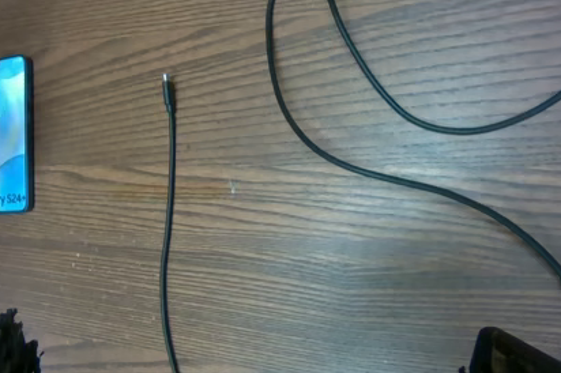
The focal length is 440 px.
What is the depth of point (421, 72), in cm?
31.6
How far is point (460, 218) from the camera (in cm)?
30.4
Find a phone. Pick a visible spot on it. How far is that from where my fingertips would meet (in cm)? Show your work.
Where the fingertips would meet: pixel (257, 348), depth ≈ 9.5 cm
Phone: pixel (4, 76), depth ≈ 44.5 cm
Forward = object depth − fingertip depth = 44.5 − 9.5 = 35.0 cm
Right of the fingertips ≈ -25.7 cm
Down from the fingertips ≈ -14.5 cm
Distance = √(forward² + right² + down²) = √(35.0² + (-25.7)² + (-14.5)²) = 45.8 cm
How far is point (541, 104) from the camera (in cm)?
28.9
